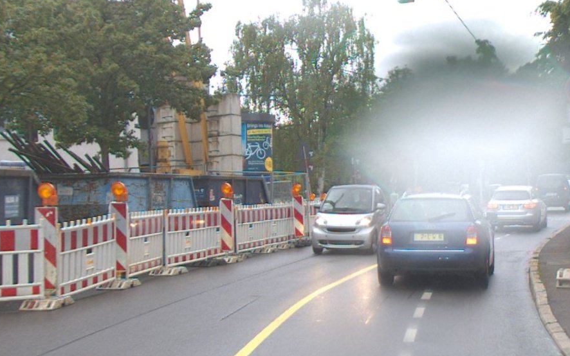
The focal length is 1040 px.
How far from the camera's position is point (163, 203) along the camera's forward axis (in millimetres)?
20403

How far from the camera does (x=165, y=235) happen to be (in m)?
18.6

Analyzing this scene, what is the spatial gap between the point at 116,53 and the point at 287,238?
244 inches

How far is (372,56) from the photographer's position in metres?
56.8

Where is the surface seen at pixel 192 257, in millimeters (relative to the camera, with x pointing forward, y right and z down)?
(19717, -1737, 1427)

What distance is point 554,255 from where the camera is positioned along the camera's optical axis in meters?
20.5

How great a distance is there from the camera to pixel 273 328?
11.4 m

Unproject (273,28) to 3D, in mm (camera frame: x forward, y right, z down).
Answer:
(57987, -595, -7919)

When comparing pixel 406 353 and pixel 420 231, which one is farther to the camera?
pixel 420 231

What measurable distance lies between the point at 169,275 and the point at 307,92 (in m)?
36.9

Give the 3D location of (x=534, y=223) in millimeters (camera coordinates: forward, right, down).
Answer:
(33552, 8170, 1406)

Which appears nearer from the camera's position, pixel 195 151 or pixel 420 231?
pixel 420 231

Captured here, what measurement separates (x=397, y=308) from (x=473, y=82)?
65.6 meters

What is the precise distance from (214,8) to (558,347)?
18.7 m

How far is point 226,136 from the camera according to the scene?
31863 mm

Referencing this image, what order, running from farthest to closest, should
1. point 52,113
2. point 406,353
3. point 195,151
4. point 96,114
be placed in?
point 195,151
point 96,114
point 52,113
point 406,353

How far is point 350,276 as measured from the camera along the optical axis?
58.3ft

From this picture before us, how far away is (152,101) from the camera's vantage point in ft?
88.8

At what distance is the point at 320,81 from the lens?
180ft

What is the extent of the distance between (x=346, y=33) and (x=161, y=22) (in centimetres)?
3371

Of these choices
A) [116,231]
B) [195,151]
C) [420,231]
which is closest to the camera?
[420,231]

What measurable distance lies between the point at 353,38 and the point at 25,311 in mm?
43821

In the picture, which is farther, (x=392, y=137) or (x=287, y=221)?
(x=392, y=137)
